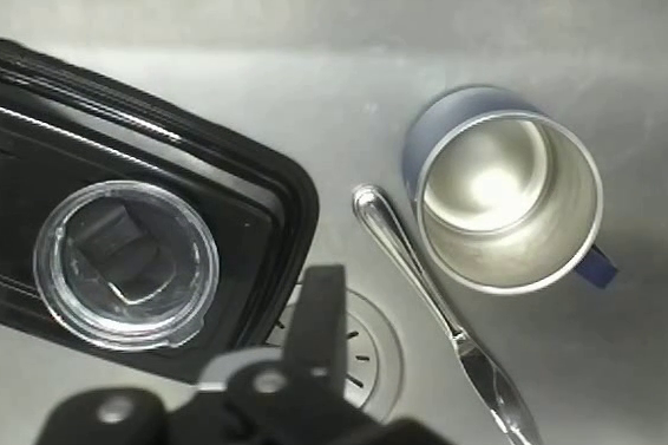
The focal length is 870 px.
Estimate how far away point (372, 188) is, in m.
0.49
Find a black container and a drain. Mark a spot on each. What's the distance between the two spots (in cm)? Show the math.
Black container: at (25, 128), depth ≈ 42.2 cm
Drain: at (371, 387), depth ≈ 52.4 cm
Difference across the image ≈ 22.0 cm
Depth difference = 52.4 − 42.2 = 10.2 cm
Straight-line distance = √(difference across the image² + depth difference²) = √(22.0² + 10.2²) = 24.2 cm
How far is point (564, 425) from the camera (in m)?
0.54
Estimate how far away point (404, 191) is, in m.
0.50
